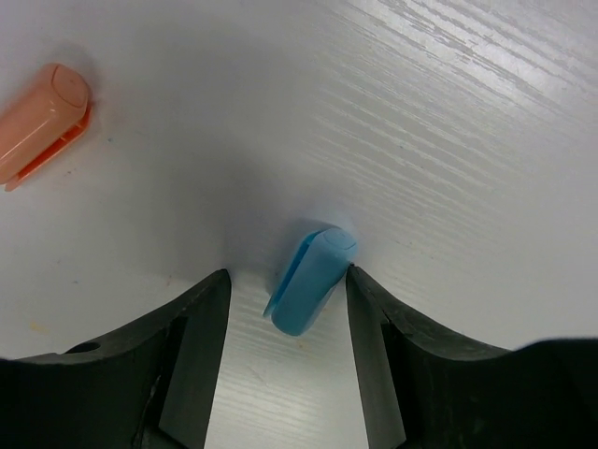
For the short blue marker cap, the width is 0.8 in.
